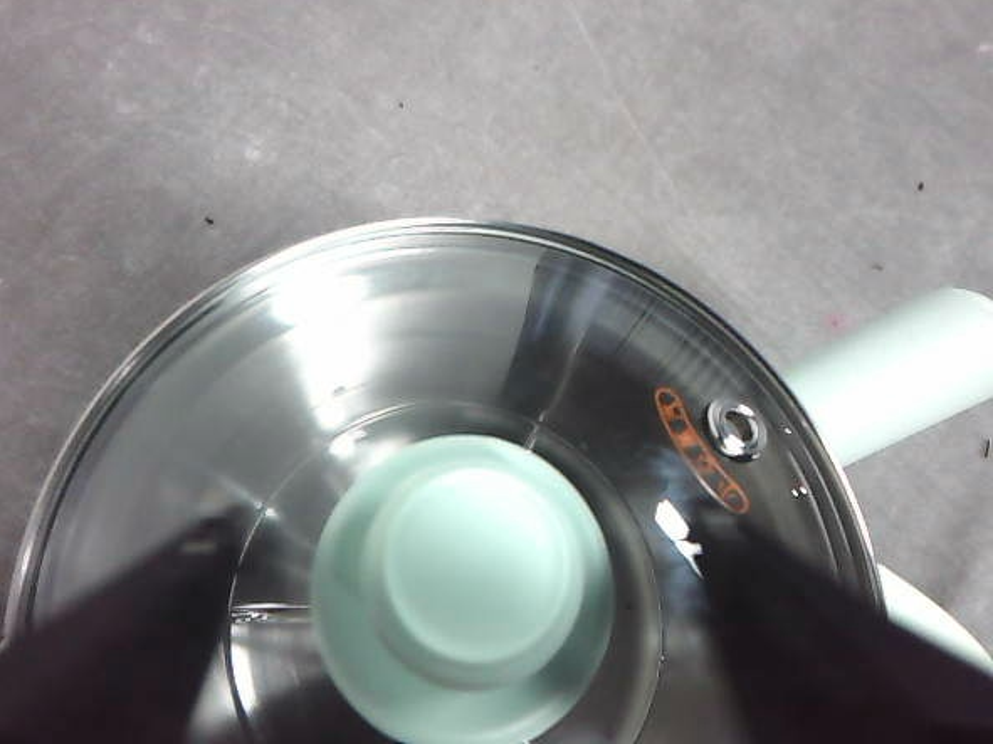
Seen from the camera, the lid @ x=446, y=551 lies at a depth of 10.4 centimetres.
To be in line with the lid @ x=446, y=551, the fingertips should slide 0.4 centimetres left.
